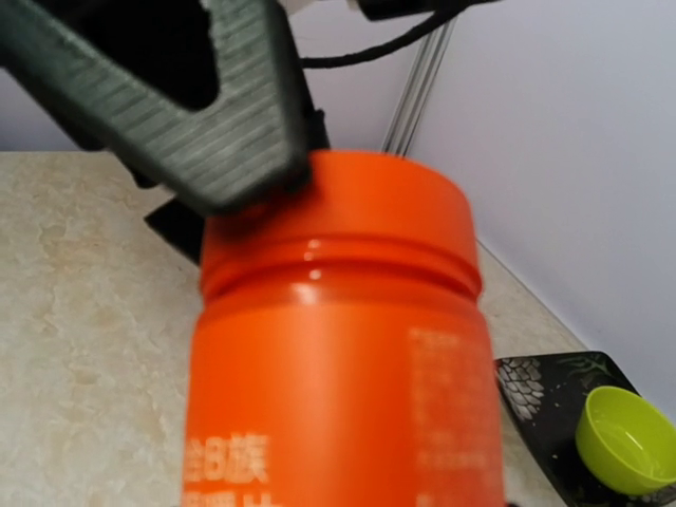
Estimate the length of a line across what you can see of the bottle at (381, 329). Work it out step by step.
Physical size: about 4.4 cm
Endpoints: (196, 329), (486, 329)
Size in the image = 486 - 196 = 290 px
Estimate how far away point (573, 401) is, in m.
0.531
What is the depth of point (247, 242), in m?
0.077
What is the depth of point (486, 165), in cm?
81.4
